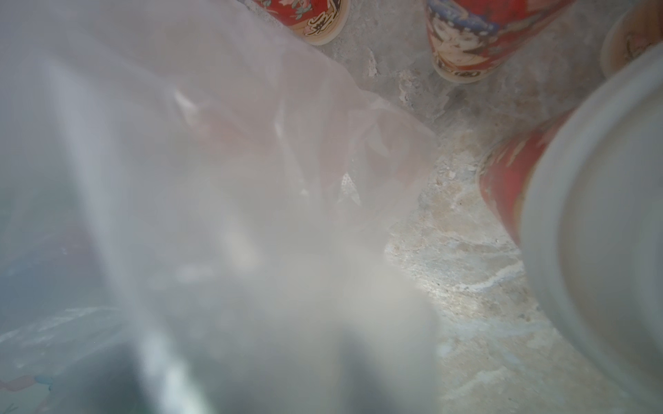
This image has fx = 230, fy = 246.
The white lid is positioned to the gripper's right.
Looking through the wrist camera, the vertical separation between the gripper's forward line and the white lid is 6.4 centimeters up.
